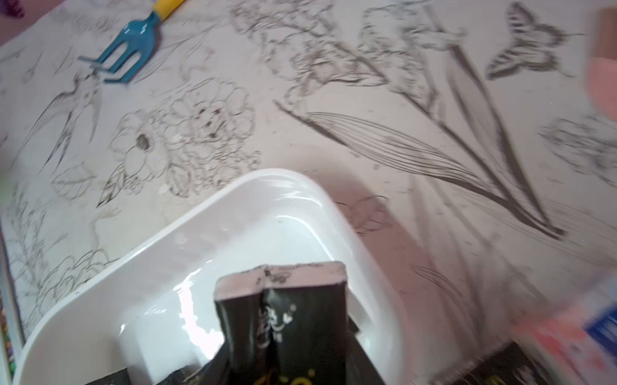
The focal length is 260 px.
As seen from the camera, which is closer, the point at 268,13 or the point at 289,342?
the point at 289,342

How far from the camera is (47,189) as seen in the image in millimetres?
287

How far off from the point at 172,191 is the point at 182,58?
170mm

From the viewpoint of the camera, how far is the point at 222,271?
0.769ft

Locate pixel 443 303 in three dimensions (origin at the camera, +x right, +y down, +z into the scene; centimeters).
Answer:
(10.3, 8.0, 20.9)

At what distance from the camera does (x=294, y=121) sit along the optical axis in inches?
10.95

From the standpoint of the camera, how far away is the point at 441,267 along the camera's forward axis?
21.8 cm

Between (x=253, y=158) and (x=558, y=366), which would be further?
(x=253, y=158)

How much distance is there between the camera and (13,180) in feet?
0.97

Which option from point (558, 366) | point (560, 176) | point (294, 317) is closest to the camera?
point (294, 317)

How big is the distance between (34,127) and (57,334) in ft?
0.94

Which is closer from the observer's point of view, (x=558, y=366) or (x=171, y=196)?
(x=558, y=366)

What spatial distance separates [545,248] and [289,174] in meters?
0.20

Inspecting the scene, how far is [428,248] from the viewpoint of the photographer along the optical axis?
0.732ft

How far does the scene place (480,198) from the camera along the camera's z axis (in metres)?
0.23

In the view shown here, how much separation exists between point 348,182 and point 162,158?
204mm

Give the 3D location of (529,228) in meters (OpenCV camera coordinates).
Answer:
(0.174, 0.027, 0.220)

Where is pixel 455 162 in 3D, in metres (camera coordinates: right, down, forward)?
(0.130, -0.024, 0.244)

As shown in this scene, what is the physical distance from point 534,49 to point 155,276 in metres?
0.40

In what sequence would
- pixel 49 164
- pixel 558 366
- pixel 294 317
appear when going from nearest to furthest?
pixel 294 317 → pixel 558 366 → pixel 49 164

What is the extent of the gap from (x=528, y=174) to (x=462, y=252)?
3.40 inches

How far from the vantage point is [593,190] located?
0.737 ft

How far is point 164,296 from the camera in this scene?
230 mm
